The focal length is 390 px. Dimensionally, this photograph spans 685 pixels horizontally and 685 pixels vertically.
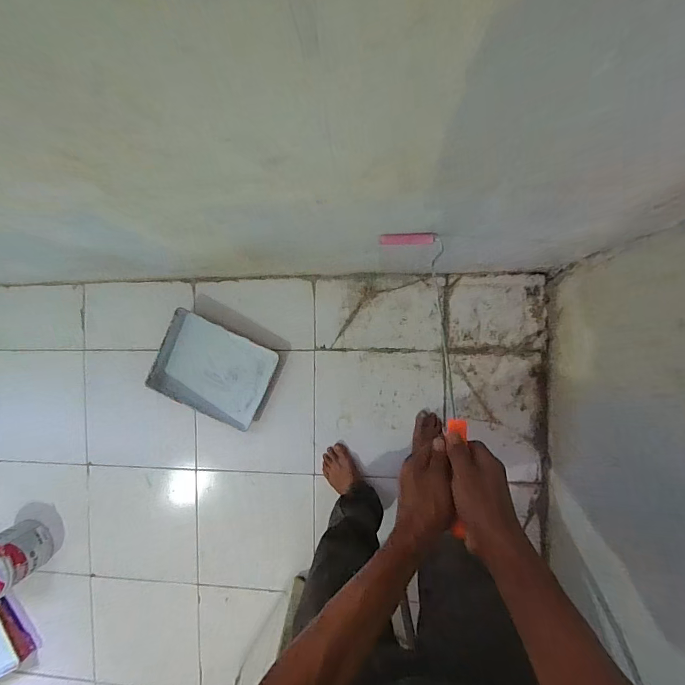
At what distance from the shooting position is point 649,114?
1.378 feet

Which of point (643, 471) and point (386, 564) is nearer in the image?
point (386, 564)

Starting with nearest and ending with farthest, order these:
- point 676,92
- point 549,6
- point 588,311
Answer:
point 549,6
point 676,92
point 588,311

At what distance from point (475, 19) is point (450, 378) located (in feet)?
3.398

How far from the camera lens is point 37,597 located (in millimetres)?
1260

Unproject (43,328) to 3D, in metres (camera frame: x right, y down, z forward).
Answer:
(-1.181, -0.050, 1.408)

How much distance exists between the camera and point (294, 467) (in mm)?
1248

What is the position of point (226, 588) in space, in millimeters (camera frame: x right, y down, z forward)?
(-410, 866, 1264)

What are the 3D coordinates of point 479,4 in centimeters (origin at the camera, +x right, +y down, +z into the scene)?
(8.5, -21.7, 27.7)

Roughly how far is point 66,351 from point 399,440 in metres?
1.298

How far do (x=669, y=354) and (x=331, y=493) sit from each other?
2.932ft

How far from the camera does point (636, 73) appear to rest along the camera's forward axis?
36.5cm

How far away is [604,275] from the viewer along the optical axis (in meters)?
0.989

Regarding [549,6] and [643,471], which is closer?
[549,6]

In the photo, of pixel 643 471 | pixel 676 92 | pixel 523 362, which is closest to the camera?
pixel 676 92

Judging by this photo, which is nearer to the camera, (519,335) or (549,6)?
(549,6)

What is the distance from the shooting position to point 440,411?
1.231 metres

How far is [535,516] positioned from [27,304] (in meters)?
1.917

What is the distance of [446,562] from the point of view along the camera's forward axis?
57.6 cm

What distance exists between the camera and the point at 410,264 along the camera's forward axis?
1.203 metres

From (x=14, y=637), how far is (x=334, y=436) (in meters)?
1.379

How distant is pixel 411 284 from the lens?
4.006 feet

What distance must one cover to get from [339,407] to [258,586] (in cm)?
68.9
